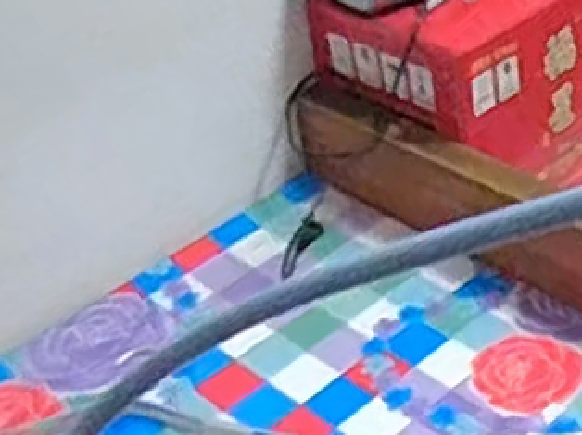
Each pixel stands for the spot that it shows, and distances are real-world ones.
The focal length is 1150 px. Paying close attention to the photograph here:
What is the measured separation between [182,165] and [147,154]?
4.6cm

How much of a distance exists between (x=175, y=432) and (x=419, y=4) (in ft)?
1.702

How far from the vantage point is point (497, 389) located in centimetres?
109.0

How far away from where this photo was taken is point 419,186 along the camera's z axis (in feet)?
4.182

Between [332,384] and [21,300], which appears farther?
[21,300]

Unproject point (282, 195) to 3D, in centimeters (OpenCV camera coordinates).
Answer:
(-0.9, -2.6, 138.0)

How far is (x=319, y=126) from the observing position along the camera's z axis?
1375 mm

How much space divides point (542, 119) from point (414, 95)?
0.159m

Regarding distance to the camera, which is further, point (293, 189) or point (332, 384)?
point (293, 189)

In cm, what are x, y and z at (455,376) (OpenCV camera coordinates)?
(16.2, 15.7, 111.7)

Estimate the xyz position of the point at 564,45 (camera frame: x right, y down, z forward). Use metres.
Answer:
(0.303, -0.192, 1.264)

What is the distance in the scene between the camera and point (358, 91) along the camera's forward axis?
4.293 feet

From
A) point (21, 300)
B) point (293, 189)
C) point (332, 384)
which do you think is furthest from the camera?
point (293, 189)

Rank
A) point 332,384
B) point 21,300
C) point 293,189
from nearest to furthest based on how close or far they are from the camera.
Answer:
point 332,384 → point 21,300 → point 293,189

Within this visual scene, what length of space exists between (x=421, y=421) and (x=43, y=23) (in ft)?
1.784

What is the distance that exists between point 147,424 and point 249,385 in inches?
4.20

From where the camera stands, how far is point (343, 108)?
1327 millimetres

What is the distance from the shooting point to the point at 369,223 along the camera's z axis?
4.368ft

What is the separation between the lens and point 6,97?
1190mm

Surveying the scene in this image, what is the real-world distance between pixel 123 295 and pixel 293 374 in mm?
236

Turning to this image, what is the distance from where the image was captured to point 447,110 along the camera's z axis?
123.5cm

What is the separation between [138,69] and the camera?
1.263 meters
